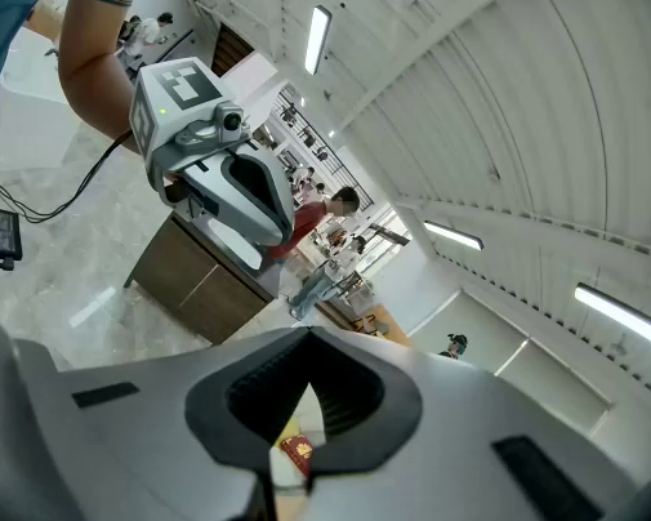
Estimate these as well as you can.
Work out how far pixel x=417, y=179 is from the camera's viewpoint. A rough figure will do. Tell me briefly.
Estimated at 288 centimeters.

depth of pixel x=489, y=185
A rough figure will do. Tell me briefly.
169 centimeters or so.

Quick one: pixel x=236, y=314 or pixel x=174, y=265, which is farther out from the camera? Tell me briefly.
Pixel x=236, y=314, by depth.

Estimate the camera's range to pixel x=455, y=88. A rough figure will do. Tell me briefly.
It's roughly 110 centimeters from the lens.

Is pixel x=440, y=110 nearer than 80 centimeters to the camera or not?
no

